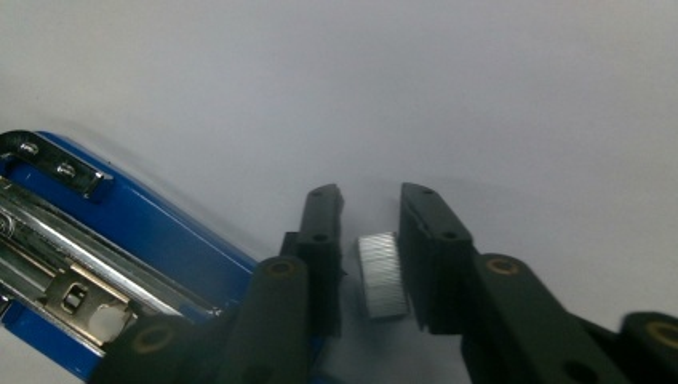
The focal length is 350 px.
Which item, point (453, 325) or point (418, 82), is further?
point (418, 82)

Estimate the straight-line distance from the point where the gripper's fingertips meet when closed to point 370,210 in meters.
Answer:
0.003

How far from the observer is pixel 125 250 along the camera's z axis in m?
0.106

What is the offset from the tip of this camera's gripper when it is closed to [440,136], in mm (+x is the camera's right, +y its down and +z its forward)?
(26, -25, 7)

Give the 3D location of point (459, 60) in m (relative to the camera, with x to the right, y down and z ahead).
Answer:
(0.044, -0.048, 0.127)

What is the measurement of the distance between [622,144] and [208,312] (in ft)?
0.449

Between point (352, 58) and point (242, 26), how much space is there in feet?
0.158

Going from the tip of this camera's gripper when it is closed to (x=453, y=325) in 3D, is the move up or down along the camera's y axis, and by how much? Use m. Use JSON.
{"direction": "down", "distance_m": 0.022}

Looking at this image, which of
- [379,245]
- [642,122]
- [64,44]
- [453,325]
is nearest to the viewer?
[453,325]

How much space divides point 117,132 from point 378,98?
10.0cm

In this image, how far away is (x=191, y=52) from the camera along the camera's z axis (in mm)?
139

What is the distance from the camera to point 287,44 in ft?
0.446

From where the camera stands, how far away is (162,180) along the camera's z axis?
0.410 ft

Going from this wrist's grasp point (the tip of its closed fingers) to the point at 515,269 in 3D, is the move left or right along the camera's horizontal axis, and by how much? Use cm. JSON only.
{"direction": "right", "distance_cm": 2.4}

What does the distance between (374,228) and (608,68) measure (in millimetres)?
100

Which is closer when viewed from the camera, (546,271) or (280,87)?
(546,271)

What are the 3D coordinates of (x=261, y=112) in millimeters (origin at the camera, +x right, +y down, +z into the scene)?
(-29, -29, 129)

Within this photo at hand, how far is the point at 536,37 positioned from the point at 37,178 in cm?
18.0

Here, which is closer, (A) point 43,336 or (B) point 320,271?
(B) point 320,271

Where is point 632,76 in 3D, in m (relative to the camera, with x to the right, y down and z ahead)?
(0.102, -0.040, 0.119)

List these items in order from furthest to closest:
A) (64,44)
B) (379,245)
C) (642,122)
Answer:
(64,44), (642,122), (379,245)

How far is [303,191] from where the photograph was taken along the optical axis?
11.9cm

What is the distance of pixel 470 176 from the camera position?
11.5 centimetres

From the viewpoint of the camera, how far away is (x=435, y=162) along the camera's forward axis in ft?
0.386

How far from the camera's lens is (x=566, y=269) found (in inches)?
4.12

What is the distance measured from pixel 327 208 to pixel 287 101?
59 mm

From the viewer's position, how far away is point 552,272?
0.105 m
